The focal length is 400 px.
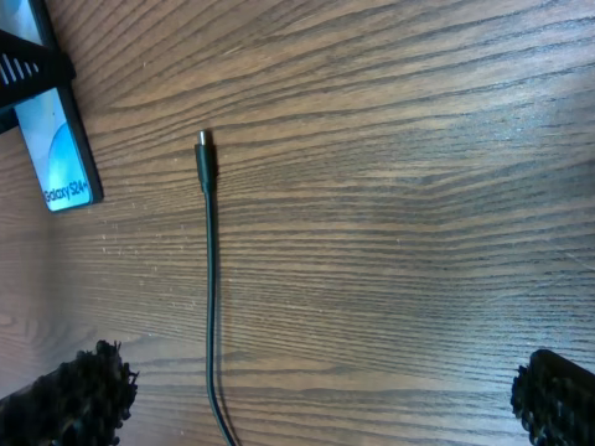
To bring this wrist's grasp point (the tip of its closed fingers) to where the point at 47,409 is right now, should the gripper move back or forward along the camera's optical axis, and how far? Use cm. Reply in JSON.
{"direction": "back", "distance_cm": 2.3}

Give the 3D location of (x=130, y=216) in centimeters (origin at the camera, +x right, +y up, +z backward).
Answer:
(-11.2, 0.5, -28.3)

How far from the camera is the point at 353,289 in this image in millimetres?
188

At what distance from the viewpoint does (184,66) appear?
0.711 ft

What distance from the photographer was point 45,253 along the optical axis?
0.38 metres

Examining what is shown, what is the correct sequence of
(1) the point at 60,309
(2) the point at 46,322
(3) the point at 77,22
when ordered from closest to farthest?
(3) the point at 77,22
(1) the point at 60,309
(2) the point at 46,322

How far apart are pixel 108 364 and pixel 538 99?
14.3cm

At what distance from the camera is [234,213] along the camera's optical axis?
222mm

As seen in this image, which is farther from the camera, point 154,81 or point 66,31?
point 66,31

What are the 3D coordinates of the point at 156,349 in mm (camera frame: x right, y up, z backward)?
(-104, -95, -310)

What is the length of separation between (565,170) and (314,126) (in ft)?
0.33

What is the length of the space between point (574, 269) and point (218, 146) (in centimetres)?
17.1

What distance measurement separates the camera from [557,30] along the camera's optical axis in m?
0.12

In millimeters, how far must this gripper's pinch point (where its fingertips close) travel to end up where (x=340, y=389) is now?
127

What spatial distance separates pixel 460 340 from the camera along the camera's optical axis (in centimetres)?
16.2

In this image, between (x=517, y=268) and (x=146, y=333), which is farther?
(x=146, y=333)

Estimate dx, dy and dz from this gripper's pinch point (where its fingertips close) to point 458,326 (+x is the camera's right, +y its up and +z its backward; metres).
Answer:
(0.059, -0.009, -0.067)

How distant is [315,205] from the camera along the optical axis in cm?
18.9

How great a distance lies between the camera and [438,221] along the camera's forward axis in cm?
15.5

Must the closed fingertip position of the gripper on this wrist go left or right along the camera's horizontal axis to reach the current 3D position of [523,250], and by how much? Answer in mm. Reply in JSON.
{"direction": "right", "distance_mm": 74}

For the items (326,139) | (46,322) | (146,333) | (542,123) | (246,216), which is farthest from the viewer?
(46,322)

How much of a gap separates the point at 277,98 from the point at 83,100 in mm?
166

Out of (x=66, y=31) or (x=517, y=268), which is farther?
(x=66, y=31)

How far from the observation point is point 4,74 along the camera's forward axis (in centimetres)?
24.3

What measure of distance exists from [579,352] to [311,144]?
0.439 ft

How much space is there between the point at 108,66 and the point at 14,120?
10.3 centimetres

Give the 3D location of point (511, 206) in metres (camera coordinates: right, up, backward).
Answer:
(0.077, 0.006, -0.138)
